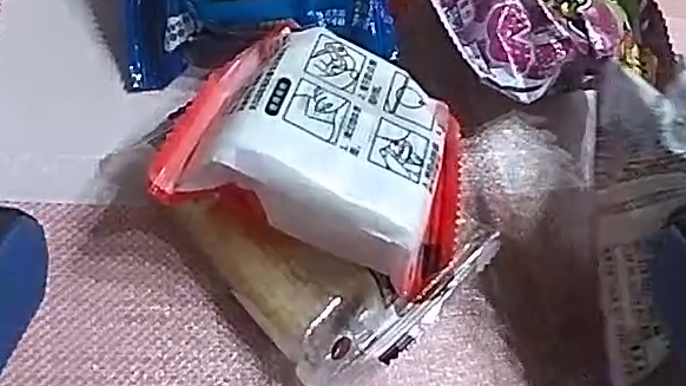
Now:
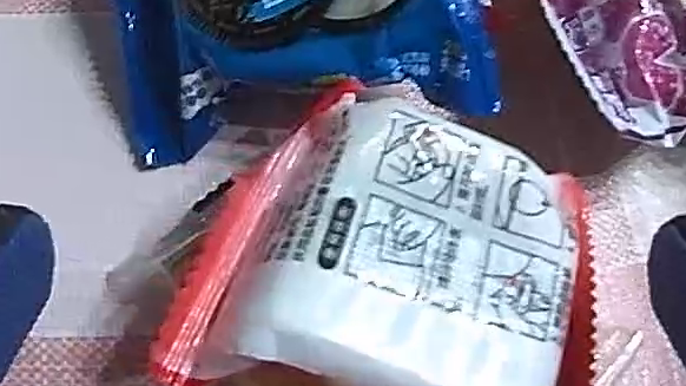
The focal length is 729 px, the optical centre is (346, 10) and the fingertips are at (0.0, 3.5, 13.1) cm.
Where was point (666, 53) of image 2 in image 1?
[522, 32]
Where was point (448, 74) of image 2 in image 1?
[358, 26]
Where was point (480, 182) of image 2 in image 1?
[376, 83]
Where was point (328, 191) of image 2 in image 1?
[273, 73]
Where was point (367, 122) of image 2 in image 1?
[300, 40]
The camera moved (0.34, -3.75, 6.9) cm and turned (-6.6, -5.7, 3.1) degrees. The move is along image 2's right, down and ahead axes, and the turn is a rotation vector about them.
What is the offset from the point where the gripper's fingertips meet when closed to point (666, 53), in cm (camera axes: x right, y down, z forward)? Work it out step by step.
Same point in image 1: (522, 32)
Lens distortion: large, but it has little effect on this depth
Without the rotation = (522, 32) rotated by (6.6, 5.7, -3.1) degrees = (600, -65)
Disparity in y = -65 - 53 = -118 px
Pixels from centre = -65 - 10 = -75 px
Depth = (focal length * move down - pixels from centre * move ahead) / disparity = (729 * (-3.75) - (-75) * 6.9) / (-118) = (-2733.75 - (-517.5)) / (-118) = -2216.25 / (-118) = 18.8 cm
Right of the camera ≈ 8.8 cm
Down from the camera ≈ 1.2 cm
Offset = (right, down, depth) - fingertips = (8.8, 1.2, 18.8) - (0.0, 3.5, 13.1) = (8.8, -2.3, 5.7) cm
Between the fingers? no
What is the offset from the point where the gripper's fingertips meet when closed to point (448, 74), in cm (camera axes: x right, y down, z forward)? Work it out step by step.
Same point in image 1: (358, 26)
Lens distortion: small
Without the rotation = (358, 26) rotated by (6.6, 5.7, -3.1) degrees = (430, -61)
Disparity in y = -61 - 74 = -135 px
Pixels from centre = -61 - 10 = -71 px
Depth = (focal length * move down - pixels from centre * move ahead) / disparity = (729 * (-3.75) - (-71) * 6.9) / (-135) = (-2733.75 - (-489.9)) / (-135) = -2243.85 / (-135) = 16.6 cm
Right of the camera = (x - centre x) * depth / focal length = (448 - 346) * 16.6 / 729 = 2.3 cm
Down from the camera = (y - centre y) * depth / focal length = (74 - 10) * 16.6 / 729 = 1.5 cm
Offset = (right, down, depth) - fingertips = (2.3, 1.5, 16.6) - (0.0, 3.5, 13.1) = (2.3, -2.0, 3.5) cm
Between the fingers? no
